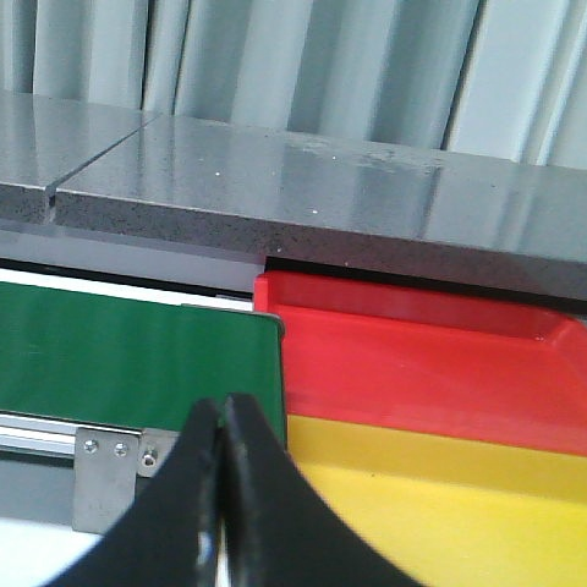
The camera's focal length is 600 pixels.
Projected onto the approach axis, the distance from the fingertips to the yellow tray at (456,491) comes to 225 millimetres.
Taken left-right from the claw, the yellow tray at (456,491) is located 148 millimetres to the right.
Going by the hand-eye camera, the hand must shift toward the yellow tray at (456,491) down.
